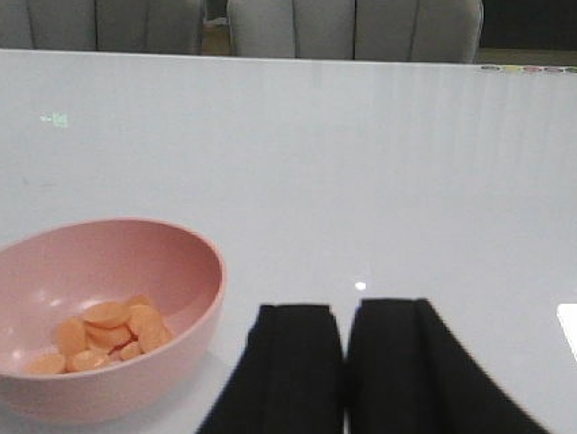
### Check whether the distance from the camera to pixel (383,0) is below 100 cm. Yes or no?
No

